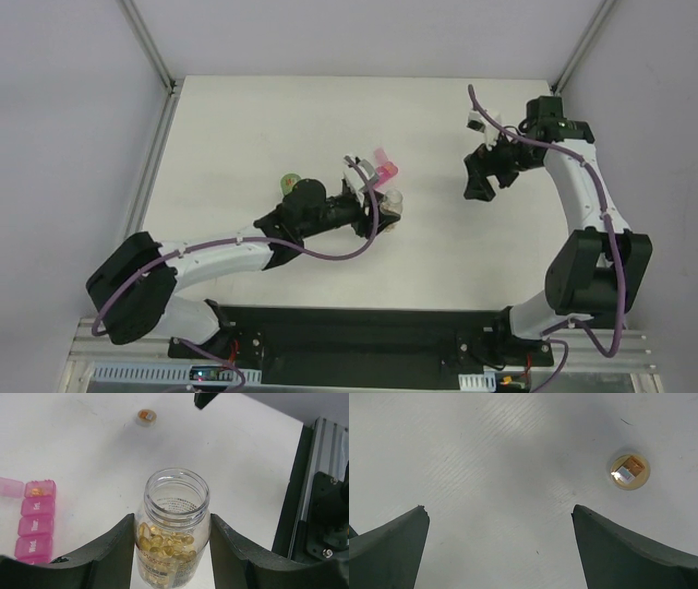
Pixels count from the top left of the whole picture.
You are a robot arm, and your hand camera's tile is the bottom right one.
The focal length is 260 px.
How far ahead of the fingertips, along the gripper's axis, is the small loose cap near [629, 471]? The small loose cap near [629, 471] is 0.092 metres ahead.
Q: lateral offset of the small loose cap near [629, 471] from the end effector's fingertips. Around 0.130 metres to the right.
